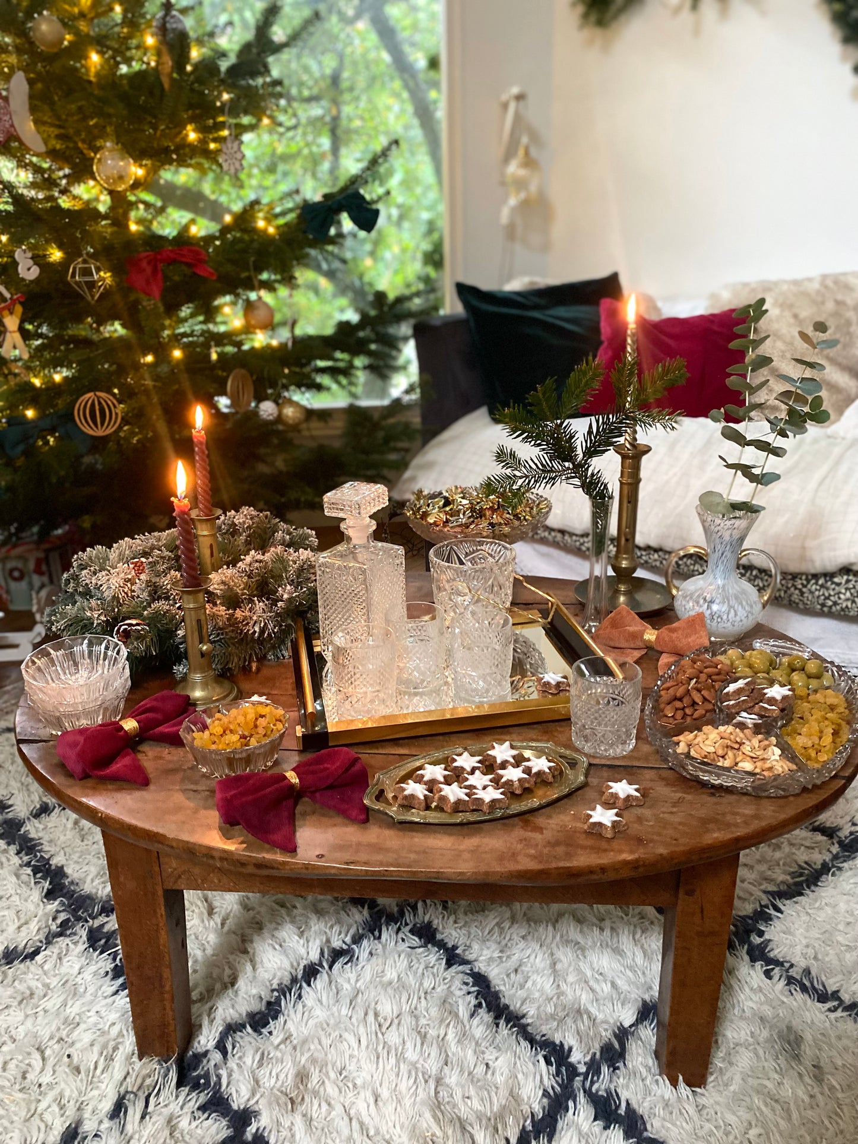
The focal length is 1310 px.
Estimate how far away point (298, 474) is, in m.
2.99
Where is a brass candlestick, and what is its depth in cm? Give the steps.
Pixel: (626, 532)
Edges: (626, 434), (639, 614)
Span in the image = sqrt((639 - 626)^2 + (614 - 434)^2) = 180 px
Actual span: about 29.6 cm
Distance from the camera = focal length * actual span / span in the image = 1310 * 29.6 / 180 = 215.4 cm
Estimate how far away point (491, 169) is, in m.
3.70
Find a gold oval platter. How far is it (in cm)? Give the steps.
Pixel: (471, 818)
Edges: (364, 799), (586, 772)
Span in the image = sqrt((586 - 364)^2 + (799 - 772)^2) = 224 px
Actual span: about 27.9 cm
Distance from the camera = focal length * actual span / span in the image = 1310 * 27.9 / 224 = 163.2 cm
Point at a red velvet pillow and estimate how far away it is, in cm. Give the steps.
Pixel: (671, 344)
Edges: (601, 345), (743, 360)
Span in the image = sqrt((743 - 601)^2 + (360 - 345)^2) = 143 px
Actual span: about 31.3 cm
Distance from the camera = focal length * actual span / span in the image = 1310 * 31.3 / 143 = 286.7 cm
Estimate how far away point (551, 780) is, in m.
1.66
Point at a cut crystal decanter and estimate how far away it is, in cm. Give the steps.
Pixel: (359, 565)
Edges: (327, 659), (359, 481)
Span in the image = sqrt((359 - 327)^2 + (659 - 481)^2) = 181 px
Actual span: about 25.2 cm
Distance from the camera = focal length * actual span / span in the image = 1310 * 25.2 / 181 = 182.4 cm
